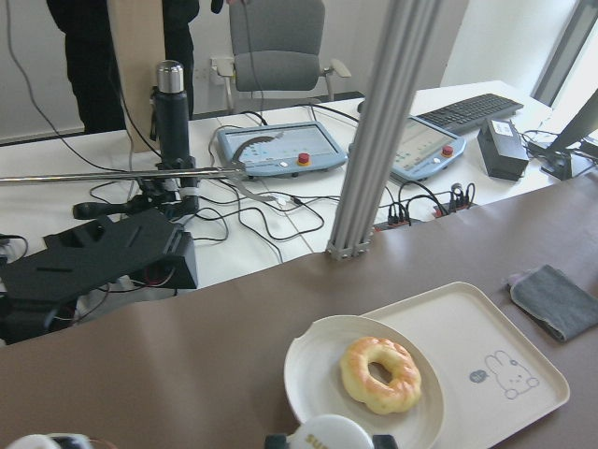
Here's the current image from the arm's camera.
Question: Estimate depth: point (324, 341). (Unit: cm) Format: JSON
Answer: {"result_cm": 57.8}

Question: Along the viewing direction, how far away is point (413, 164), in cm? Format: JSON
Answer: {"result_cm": 112.6}

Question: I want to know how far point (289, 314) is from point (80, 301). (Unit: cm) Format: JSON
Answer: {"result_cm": 35.3}

